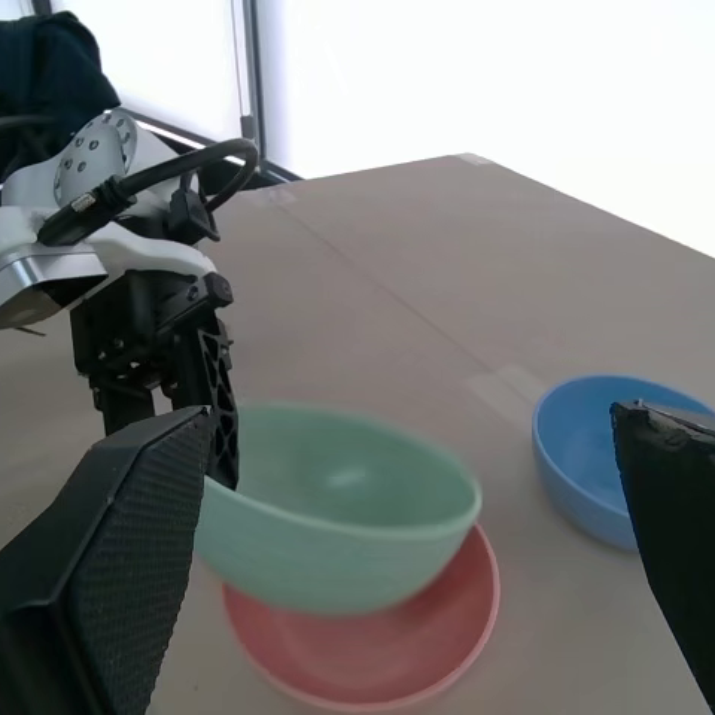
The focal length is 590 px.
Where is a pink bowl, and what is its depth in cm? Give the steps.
Pixel: (389, 659)
Edges: (252, 661), (498, 602)
Size in the image = √((498 - 252)² + (661 - 602)²) = 253 px
True size ≈ 11.2 cm
Depth = focal length · true size / size in the image = 590 · 11.2 / 253 = 26.1 cm
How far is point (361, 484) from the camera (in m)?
0.314
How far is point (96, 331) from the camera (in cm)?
25.4
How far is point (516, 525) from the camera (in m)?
0.362
